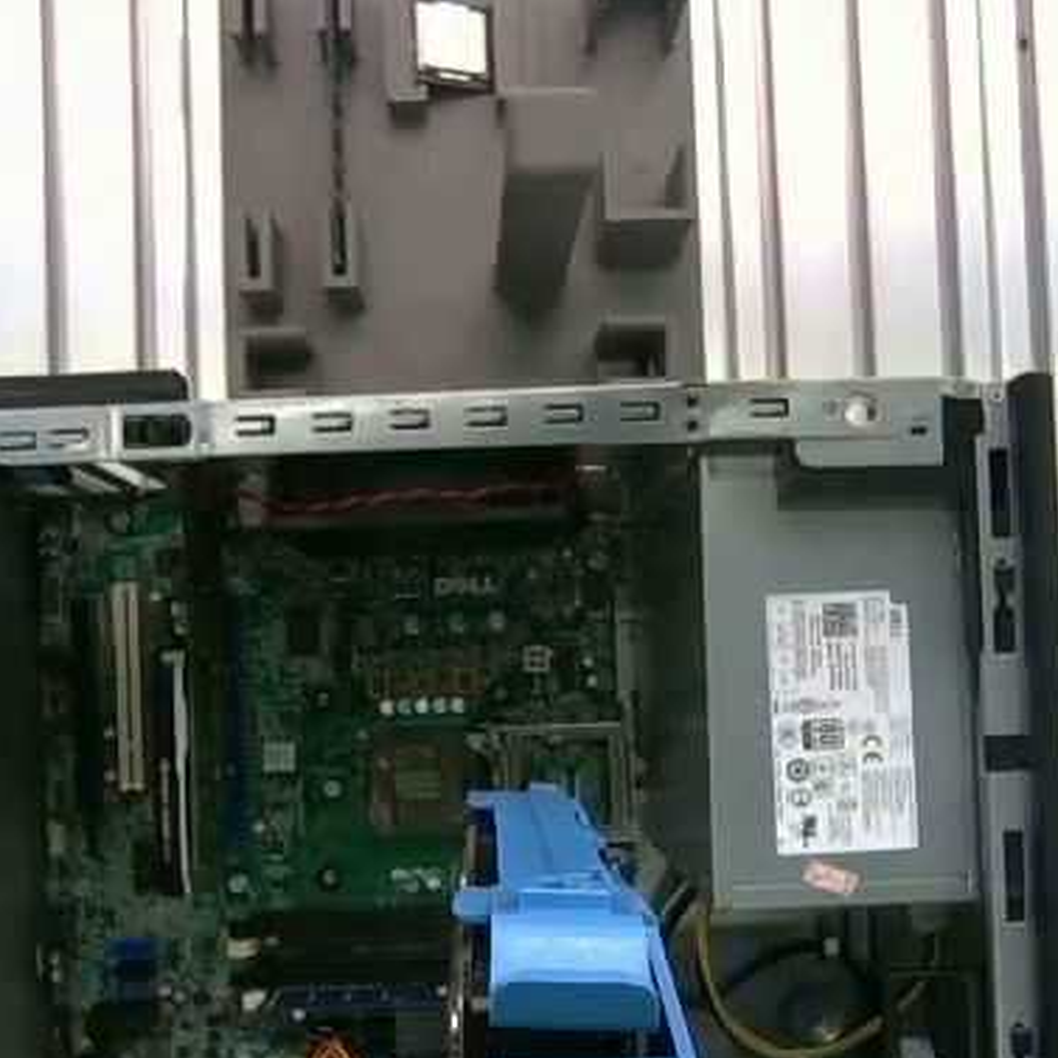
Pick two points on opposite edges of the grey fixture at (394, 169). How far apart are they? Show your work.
Physical span ≈ 20.3 cm
Opposite edges: (225, 174), (694, 161)
Span in the image = √((694 − 225)² + (174 − 161)²) = 469 px
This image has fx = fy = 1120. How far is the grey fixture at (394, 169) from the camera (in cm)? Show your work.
Depth = focal length × physical span ÷ span in the image = 1120 × 20.3 ÷ 469 = 48.5 cm
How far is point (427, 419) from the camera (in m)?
0.32
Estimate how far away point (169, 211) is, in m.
0.49
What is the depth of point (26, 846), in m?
0.44
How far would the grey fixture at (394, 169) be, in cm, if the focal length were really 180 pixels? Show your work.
Depth = focal length × physical span ÷ span in the image = 180 × 20.3 ÷ 469 = 7.8 cm
